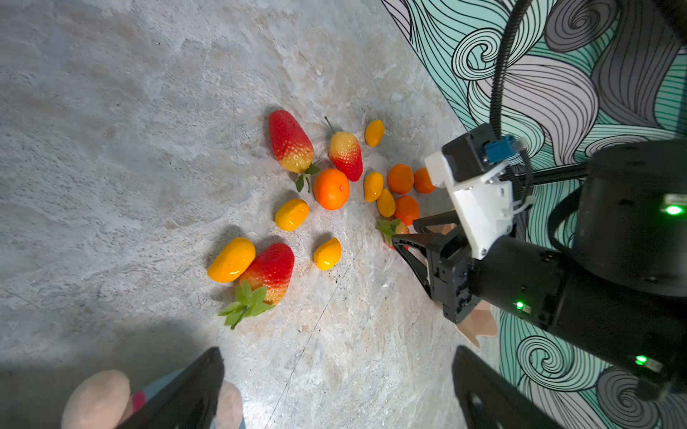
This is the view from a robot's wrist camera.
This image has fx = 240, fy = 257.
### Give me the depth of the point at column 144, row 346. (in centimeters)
16.8

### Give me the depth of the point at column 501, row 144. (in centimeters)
17.3

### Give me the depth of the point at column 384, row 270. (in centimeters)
35.1

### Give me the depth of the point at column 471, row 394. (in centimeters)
8.1

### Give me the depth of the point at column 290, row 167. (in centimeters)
23.3

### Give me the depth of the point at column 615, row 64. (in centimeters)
44.8

